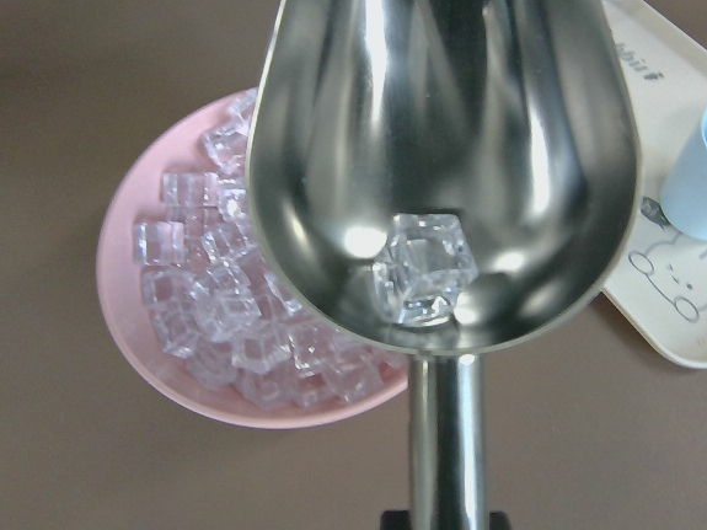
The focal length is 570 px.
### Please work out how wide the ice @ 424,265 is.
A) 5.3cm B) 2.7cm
B

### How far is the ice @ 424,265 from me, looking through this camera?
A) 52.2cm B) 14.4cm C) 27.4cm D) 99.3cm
B

